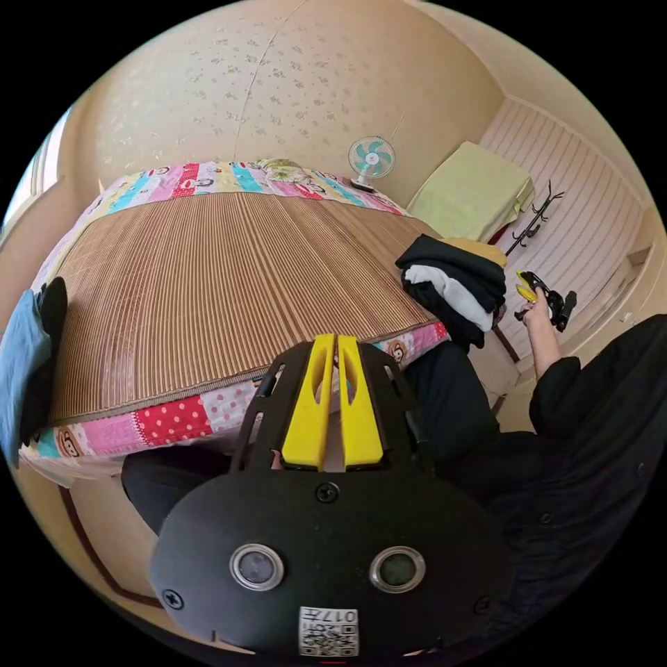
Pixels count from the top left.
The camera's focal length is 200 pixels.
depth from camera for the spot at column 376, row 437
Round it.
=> 7 cm.
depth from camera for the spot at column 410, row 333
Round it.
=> 42 cm.
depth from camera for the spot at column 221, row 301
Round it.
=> 30 cm.
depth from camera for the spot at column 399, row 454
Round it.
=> 6 cm.
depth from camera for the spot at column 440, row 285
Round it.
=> 45 cm.
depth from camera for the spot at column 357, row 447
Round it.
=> 6 cm.
